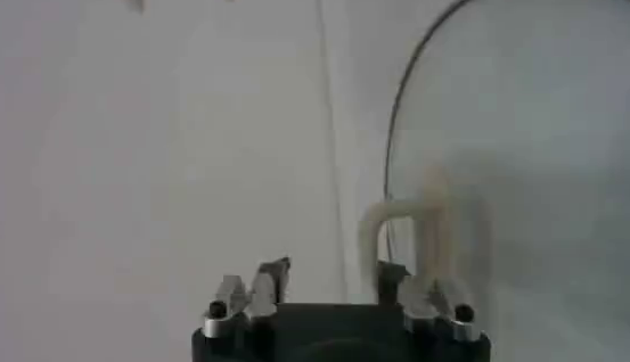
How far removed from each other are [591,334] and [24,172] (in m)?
0.634

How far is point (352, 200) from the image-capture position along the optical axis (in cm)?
50.8

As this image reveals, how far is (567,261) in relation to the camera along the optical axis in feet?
0.519

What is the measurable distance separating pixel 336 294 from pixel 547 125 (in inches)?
19.61

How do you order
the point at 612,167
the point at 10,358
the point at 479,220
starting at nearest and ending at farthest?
the point at 612,167 → the point at 479,220 → the point at 10,358

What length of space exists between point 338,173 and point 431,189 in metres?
0.305

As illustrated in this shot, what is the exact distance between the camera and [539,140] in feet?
0.535

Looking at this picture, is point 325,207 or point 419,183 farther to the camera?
point 325,207

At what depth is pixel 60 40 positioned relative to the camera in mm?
497

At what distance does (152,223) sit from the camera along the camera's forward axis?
0.550 meters

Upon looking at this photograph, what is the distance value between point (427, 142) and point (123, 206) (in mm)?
457

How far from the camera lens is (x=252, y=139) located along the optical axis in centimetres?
55.5

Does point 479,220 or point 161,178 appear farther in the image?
point 161,178

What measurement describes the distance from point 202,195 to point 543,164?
0.475 meters

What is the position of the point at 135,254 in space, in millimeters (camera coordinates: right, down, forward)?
(-266, 108, 552)

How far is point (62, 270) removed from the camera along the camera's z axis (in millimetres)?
540

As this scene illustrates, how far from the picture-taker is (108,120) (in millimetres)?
521

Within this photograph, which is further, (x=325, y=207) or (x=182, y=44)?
(x=325, y=207)

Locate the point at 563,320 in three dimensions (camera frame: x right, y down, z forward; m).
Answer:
(0.109, 0.061, 0.165)

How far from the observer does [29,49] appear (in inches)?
19.41

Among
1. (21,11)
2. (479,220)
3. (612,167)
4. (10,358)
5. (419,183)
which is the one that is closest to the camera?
(612,167)

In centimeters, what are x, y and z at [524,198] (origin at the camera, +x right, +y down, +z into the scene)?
(9.9, 0.8, 17.7)

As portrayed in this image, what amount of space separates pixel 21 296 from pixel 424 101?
0.614 m
